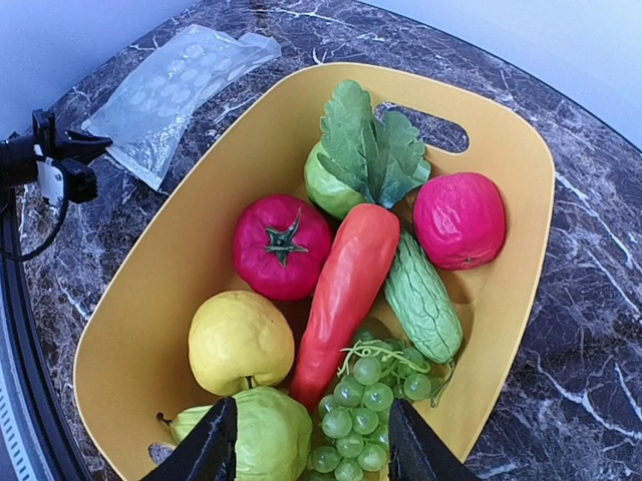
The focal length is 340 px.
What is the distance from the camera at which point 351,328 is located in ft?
0.725

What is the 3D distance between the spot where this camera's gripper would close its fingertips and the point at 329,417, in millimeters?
115

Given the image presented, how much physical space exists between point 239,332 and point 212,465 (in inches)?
5.44

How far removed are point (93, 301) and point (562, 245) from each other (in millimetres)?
481

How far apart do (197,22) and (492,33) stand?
1.874 ft

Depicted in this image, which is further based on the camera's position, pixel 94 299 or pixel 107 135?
pixel 107 135

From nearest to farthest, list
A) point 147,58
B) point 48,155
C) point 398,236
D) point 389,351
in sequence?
point 389,351 < point 398,236 < point 48,155 < point 147,58

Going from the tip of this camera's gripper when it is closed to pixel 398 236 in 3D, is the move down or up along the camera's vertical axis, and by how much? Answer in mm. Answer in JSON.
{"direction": "up", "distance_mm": 55}

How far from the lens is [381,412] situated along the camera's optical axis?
19.8 centimetres

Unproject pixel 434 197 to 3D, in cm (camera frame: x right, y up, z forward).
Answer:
(8.7, 3.1, 23.2)

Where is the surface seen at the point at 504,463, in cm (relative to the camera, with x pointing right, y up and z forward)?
(14.6, -16.9, 19.5)

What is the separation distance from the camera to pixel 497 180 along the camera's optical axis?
236 millimetres

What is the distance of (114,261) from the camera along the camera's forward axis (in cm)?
34.1

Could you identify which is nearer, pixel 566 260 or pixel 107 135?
pixel 566 260

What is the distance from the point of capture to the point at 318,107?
0.268m

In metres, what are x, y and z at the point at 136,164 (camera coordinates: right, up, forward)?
(-0.222, 0.097, 0.391)

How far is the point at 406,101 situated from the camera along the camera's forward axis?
24.3cm

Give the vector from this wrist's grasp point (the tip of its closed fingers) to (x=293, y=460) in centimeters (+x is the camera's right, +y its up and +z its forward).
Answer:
(-1.1, -7.2, 7.3)

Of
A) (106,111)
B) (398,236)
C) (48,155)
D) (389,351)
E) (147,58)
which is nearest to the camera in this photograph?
(389,351)

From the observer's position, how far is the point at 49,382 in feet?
0.930

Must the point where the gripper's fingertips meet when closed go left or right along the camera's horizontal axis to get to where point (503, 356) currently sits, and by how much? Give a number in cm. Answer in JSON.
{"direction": "right", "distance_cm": 9.0}

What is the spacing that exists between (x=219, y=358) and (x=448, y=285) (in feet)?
0.596

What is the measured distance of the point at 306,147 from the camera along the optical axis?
0.294 metres

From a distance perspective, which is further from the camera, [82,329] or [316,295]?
[82,329]

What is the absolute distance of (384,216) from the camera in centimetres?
22.7

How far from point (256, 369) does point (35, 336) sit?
1.057 feet

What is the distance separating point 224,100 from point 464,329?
40.3 cm
